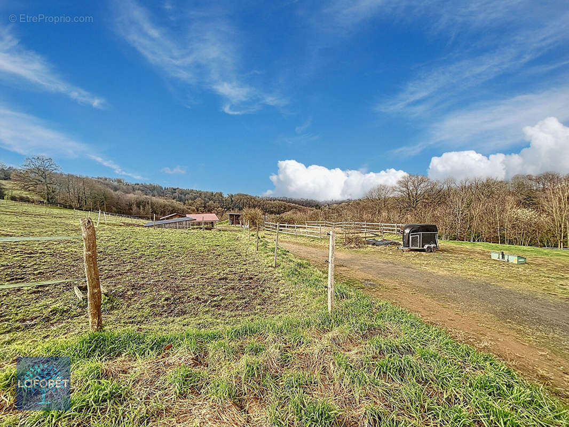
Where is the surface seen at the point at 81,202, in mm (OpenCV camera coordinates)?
(-46254, -2614, 50281)

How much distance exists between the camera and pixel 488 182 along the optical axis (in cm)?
2816

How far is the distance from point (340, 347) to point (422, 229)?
517 inches

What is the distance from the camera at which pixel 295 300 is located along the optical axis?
549cm

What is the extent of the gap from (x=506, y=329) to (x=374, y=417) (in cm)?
407

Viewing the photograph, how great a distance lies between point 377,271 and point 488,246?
12.1 metres

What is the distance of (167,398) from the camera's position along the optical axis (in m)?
2.32

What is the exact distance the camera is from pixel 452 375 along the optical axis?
8.63 feet

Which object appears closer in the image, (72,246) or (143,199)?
(72,246)

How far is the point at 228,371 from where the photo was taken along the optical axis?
267 centimetres

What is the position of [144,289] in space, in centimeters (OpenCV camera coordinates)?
(-375, 204, 593)

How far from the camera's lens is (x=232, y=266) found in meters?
8.66

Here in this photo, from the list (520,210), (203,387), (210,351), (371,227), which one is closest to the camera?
(203,387)

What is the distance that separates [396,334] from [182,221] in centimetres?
3628

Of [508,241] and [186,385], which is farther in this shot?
[508,241]

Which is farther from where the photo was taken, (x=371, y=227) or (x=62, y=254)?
(x=371, y=227)

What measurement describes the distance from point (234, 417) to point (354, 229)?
78.6 feet

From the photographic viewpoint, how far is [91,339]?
306cm

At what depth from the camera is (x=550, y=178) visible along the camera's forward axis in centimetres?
2742

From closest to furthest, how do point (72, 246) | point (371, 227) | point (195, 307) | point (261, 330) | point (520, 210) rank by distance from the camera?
point (261, 330) < point (195, 307) < point (72, 246) < point (520, 210) < point (371, 227)

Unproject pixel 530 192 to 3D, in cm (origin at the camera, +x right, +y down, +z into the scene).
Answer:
(2948, -246, 2642)

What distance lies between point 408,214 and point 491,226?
8.53 m

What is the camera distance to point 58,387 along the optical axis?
2336 millimetres
